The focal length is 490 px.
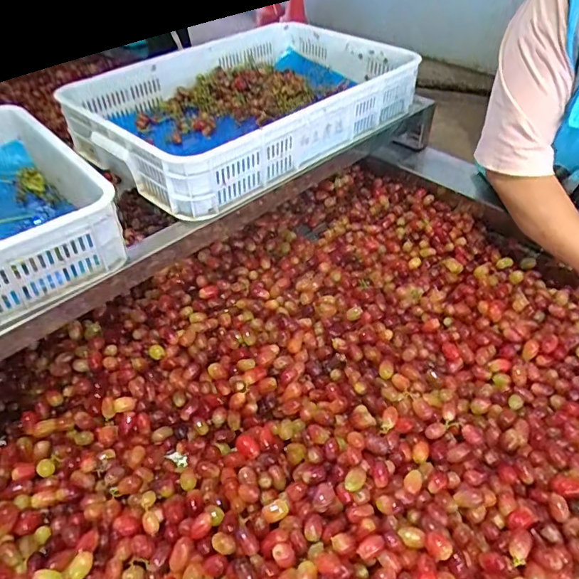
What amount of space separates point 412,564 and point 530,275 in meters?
0.542

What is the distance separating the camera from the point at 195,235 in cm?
78.5

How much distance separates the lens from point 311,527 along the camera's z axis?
518 millimetres

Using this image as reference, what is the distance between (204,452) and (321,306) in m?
0.303

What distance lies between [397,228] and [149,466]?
61.8 cm

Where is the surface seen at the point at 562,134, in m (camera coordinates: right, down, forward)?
(0.401, -0.227, 0.722)

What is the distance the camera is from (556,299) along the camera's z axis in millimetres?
796

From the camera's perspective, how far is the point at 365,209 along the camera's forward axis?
3.296 feet

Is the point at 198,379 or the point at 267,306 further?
the point at 267,306

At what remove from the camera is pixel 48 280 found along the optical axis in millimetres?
612

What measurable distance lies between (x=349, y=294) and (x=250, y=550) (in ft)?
1.451

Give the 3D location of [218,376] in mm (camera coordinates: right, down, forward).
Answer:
(-101, 124, 703)

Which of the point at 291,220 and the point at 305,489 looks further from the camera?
the point at 291,220

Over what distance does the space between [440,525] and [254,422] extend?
9.91 inches

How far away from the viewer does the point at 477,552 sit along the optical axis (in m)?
0.526

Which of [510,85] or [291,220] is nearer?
[510,85]

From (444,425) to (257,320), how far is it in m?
0.306

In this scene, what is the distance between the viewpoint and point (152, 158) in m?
0.744

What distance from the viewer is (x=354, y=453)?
22.34 inches

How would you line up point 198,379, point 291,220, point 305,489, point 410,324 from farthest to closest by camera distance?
point 291,220 > point 410,324 > point 198,379 > point 305,489

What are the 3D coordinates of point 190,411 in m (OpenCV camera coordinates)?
(-0.134, 0.166, 0.672)

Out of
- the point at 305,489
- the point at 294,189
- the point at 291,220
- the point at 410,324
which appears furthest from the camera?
the point at 291,220

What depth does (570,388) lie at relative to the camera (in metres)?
0.684
